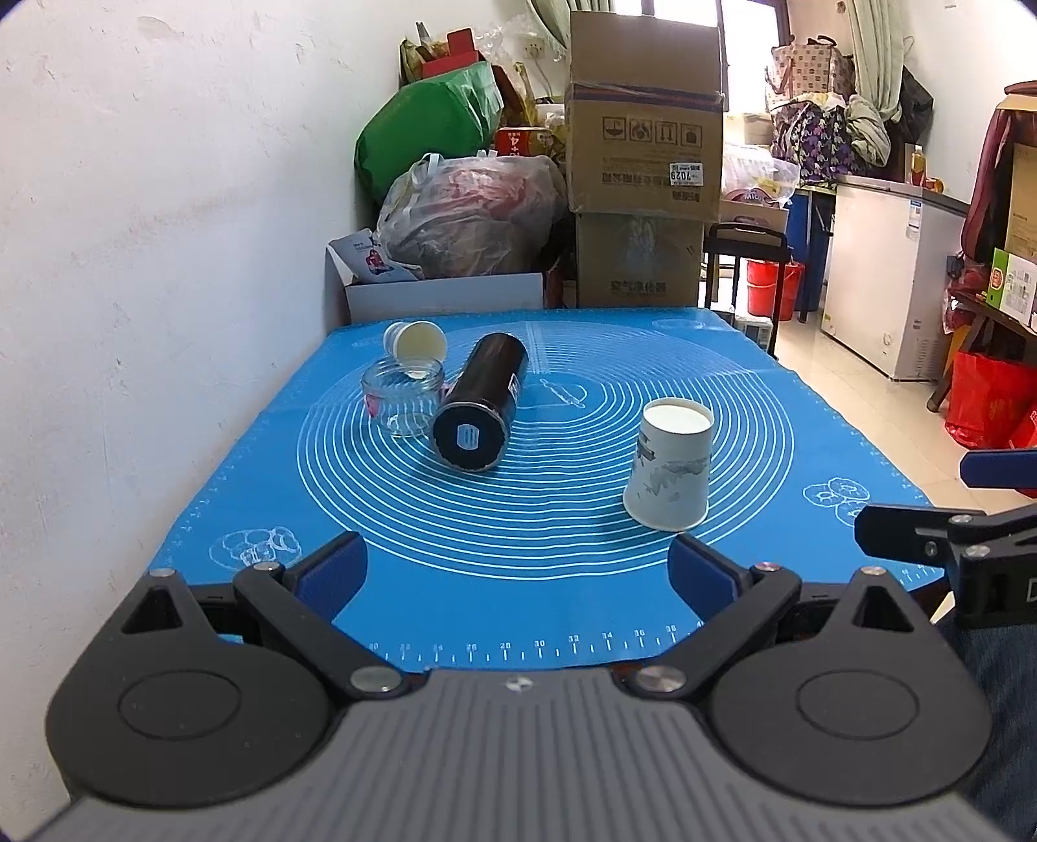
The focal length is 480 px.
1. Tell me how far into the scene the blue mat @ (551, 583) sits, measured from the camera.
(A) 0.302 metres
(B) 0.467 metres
A
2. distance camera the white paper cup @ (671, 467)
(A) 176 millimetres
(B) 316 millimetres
B
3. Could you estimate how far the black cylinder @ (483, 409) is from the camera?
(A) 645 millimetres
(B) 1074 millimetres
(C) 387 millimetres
C
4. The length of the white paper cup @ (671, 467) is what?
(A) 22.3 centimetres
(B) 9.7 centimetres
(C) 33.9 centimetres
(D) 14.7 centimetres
B
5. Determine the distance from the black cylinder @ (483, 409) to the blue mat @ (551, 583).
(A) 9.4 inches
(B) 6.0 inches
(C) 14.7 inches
B
